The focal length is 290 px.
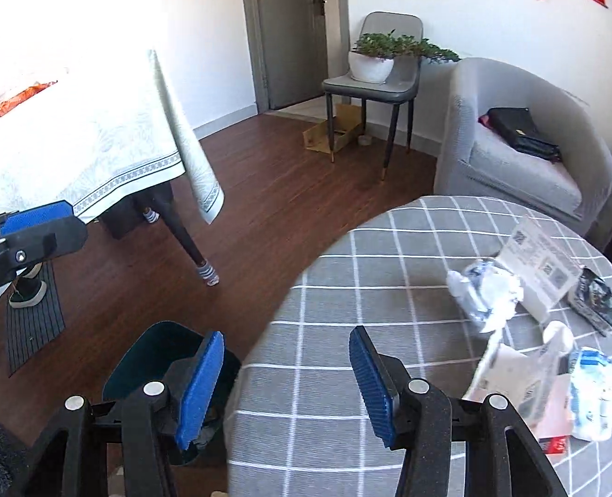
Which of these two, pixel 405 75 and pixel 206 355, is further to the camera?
pixel 405 75

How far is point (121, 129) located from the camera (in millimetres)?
418

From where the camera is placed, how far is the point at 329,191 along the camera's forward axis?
1.257m

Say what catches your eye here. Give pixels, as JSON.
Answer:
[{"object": "flattened white printed carton", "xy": [540, 265]}, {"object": "crinkled clear plastic wrapper", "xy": [483, 293]}, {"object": "blue-and-white tissue pack", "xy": [592, 400]}, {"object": "torn cardboard packet", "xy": [518, 385]}]

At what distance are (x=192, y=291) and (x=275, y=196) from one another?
1.889ft

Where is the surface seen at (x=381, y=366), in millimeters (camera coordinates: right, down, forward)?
(26, 39, 88)

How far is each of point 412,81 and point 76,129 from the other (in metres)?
1.408

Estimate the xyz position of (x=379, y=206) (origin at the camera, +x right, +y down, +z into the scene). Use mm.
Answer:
(308, -175, 1161)

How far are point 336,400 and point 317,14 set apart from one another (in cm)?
292.3

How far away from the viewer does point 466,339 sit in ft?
0.569

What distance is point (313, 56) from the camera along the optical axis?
88.25 inches

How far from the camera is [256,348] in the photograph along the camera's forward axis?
179mm

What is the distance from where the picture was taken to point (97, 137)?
1.285ft

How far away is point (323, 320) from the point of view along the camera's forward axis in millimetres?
193

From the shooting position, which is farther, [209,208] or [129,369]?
[209,208]

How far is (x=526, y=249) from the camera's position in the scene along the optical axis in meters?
0.193

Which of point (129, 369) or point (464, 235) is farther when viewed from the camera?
point (129, 369)

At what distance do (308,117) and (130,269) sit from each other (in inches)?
66.43
